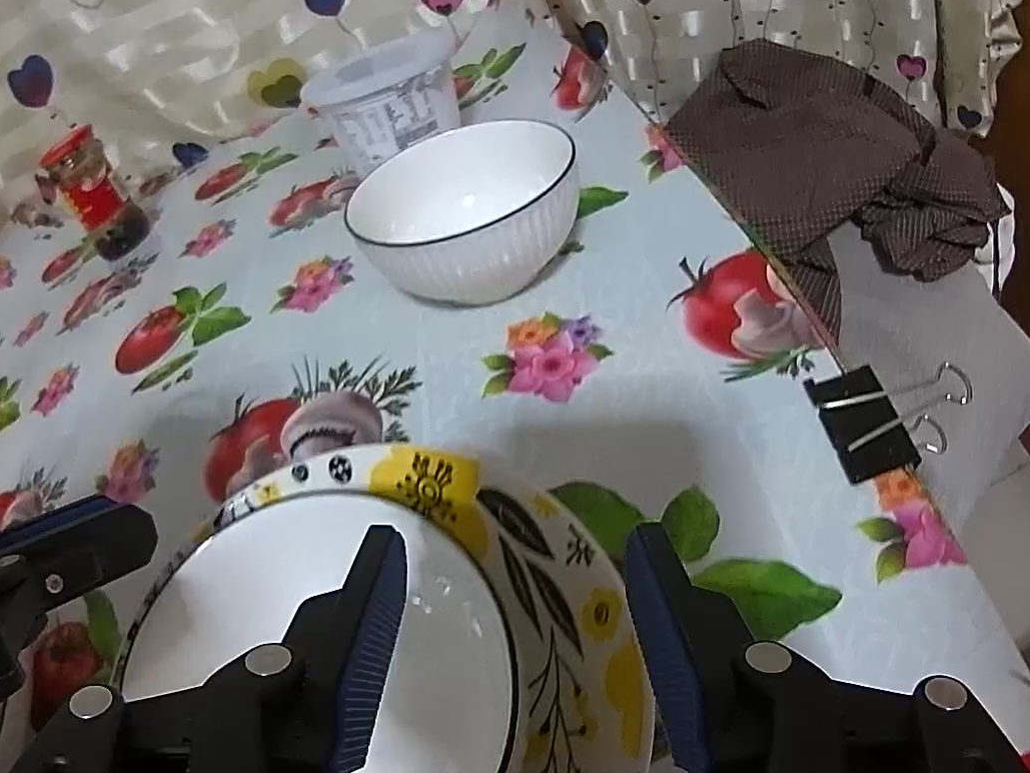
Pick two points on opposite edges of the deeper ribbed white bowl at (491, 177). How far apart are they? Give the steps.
True size ≈ 10.1 cm
Opposite edges: (369, 260), (576, 172)
Size in the image = √((576 − 369)² + (260 − 172)²) = 225 px
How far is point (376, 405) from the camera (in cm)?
29.1
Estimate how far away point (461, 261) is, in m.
0.265
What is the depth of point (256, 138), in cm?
63.4
